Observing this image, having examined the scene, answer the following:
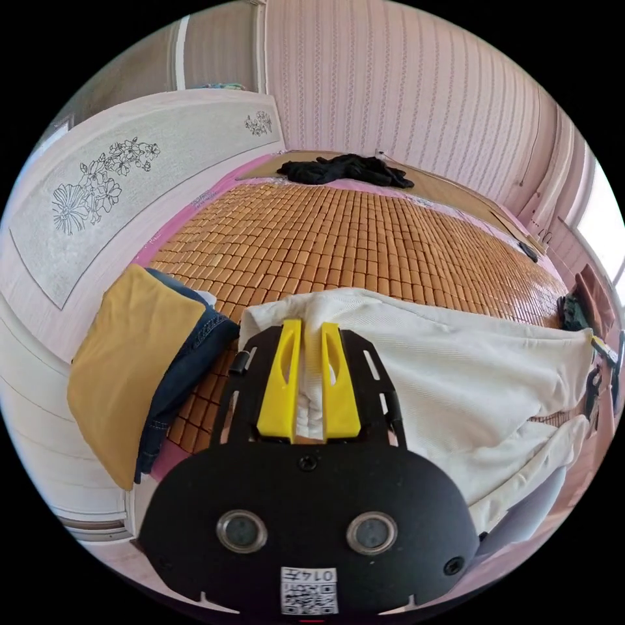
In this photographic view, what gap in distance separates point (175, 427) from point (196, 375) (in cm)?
11.2

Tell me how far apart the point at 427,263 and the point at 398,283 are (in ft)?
0.436

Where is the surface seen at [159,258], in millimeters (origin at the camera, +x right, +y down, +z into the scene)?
(-445, -174, 402)

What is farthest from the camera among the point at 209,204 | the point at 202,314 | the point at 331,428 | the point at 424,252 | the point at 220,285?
the point at 209,204

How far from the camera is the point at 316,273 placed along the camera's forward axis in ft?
1.207

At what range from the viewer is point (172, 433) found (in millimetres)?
194

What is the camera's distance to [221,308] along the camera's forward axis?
31.3cm

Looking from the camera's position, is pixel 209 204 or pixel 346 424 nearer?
pixel 346 424

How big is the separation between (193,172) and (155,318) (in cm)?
79.6

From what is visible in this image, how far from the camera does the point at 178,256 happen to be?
0.401m

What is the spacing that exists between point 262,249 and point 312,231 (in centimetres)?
14.2

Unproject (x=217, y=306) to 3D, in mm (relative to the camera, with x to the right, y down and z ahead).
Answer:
(-180, -24, 314)

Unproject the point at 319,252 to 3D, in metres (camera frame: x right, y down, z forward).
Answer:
(0.013, -0.150, 0.400)

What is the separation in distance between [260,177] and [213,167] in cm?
24.9

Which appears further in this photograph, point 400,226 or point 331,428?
point 400,226

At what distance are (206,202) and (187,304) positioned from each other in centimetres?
67.6

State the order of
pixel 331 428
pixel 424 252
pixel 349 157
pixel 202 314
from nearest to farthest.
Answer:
pixel 331 428 → pixel 202 314 → pixel 424 252 → pixel 349 157

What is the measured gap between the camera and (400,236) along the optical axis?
1.500 ft

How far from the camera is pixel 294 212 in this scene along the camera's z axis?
0.516 metres

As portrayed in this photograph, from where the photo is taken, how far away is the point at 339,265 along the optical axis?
376mm

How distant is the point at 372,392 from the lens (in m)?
0.074

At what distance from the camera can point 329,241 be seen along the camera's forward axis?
1.397 feet
